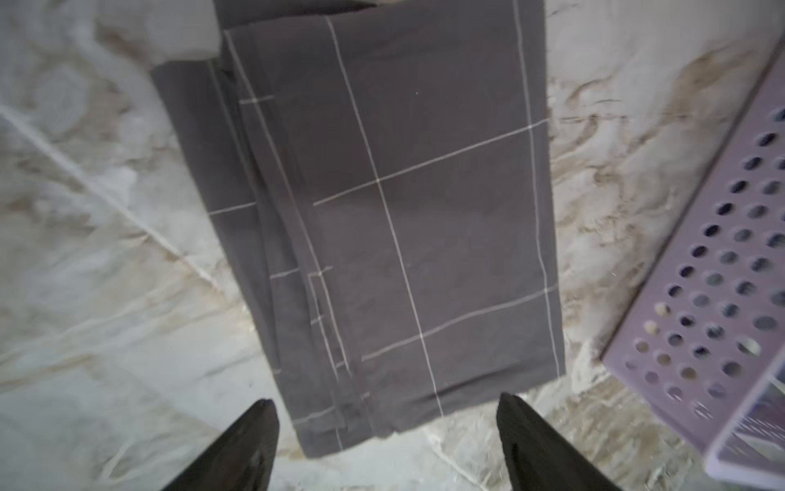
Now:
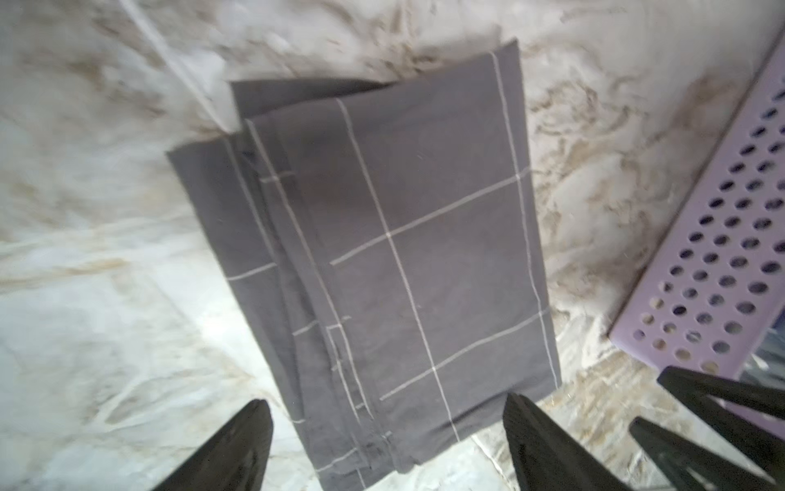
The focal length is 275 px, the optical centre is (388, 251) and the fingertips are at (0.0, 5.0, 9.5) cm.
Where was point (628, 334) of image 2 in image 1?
[621, 360]
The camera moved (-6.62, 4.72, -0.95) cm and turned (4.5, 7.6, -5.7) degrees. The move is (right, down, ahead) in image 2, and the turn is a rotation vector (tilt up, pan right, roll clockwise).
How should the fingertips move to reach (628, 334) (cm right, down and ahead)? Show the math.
Match in image 1: (621, 360)
Lens distortion: small
With the camera's turn undone = (621, 360) rotated by (-4.5, -7.6, 5.7) degrees = (559, 394)
Parallax in x = 559 - 628 = -69 px
Pixels from centre = 559 - 388 = 171 px
Depth = (focal length * move right - pixels from centre * move ahead) / parallax = (275 * (-6.62) - 171 * (-0.95)) / (-69) = (-1820.5 - (-162.45)) / (-69) = -1658.05 / (-69) = 24.0 cm
Right of the camera: about 21.0 cm
Down from the camera: about 6.8 cm
Offset = (right, down, depth) - fingertips = (21.0, 6.8, 24.0) - (0.0, 5.0, 9.5) = (21.0, 1.8, 14.5) cm
Between the fingers? no
